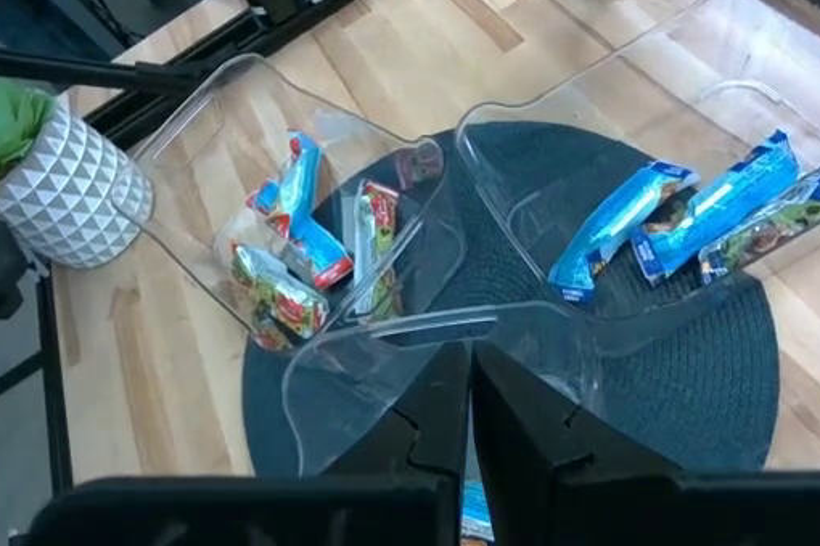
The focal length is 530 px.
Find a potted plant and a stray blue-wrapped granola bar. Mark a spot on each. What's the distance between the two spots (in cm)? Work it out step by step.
Potted plant: at (18, 164), depth ~ 42.7 cm
Stray blue-wrapped granola bar: at (761, 177), depth ~ 33.9 cm
Gap across the image ~ 55.5 cm
Depth gap = 42.7 - 33.9 = 8.8 cm
Distance = sqrt(gap across the image**2 + depth gap**2) = sqrt(55.5**2 + 8.8**2) = 56.2 cm
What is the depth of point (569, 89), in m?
0.451
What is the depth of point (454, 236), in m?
0.417
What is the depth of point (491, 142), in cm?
44.9
